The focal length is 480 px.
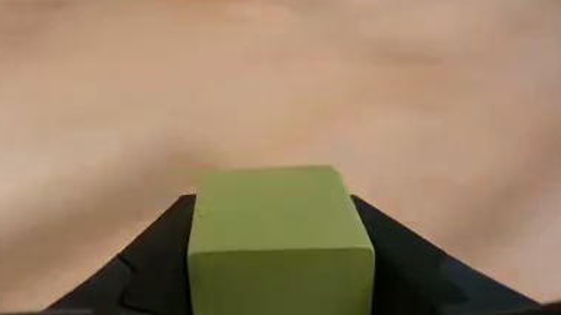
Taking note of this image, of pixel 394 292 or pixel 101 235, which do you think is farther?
pixel 101 235

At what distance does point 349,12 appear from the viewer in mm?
337

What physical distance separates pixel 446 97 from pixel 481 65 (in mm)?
56

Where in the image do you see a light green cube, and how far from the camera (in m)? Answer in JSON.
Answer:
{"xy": [280, 276], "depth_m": 0.079}

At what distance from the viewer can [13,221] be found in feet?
0.669

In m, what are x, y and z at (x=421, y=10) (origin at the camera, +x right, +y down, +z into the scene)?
(0.107, -0.113, 0.377)

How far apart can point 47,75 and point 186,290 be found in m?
0.184

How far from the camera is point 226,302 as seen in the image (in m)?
0.080

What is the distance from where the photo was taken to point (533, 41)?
1.469ft

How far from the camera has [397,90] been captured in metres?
0.349

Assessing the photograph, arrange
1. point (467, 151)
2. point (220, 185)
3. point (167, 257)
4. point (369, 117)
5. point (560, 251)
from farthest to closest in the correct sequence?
point (560, 251)
point (467, 151)
point (369, 117)
point (220, 185)
point (167, 257)

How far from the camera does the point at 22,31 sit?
0.219 m

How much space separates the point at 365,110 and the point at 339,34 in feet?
0.180

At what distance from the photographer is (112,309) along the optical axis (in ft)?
0.191

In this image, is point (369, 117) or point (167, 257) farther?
point (369, 117)

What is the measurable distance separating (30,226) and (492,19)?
15.53 inches

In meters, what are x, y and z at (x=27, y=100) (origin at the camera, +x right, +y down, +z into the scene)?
(-0.123, -0.027, 0.215)

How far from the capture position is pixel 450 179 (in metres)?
0.360
